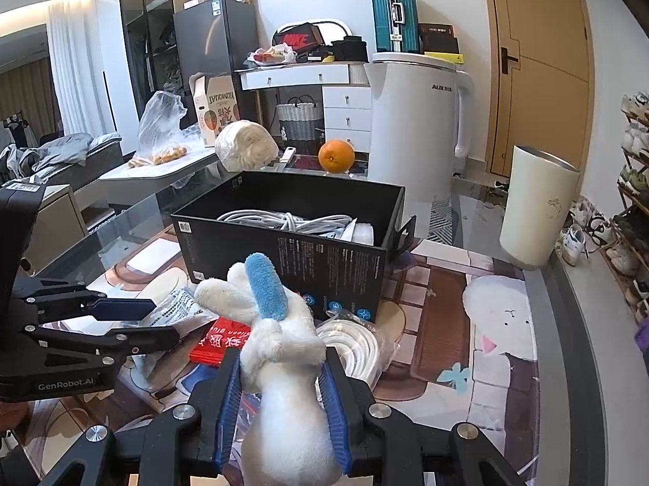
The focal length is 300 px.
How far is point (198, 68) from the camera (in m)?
1.858
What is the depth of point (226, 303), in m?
0.131
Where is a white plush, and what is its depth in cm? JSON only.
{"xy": [286, 446], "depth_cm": 8.6}
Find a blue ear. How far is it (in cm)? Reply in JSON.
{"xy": [267, 288], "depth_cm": 12.4}
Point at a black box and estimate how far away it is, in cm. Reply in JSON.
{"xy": [329, 270], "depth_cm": 19.4}
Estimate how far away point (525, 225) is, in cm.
22.9
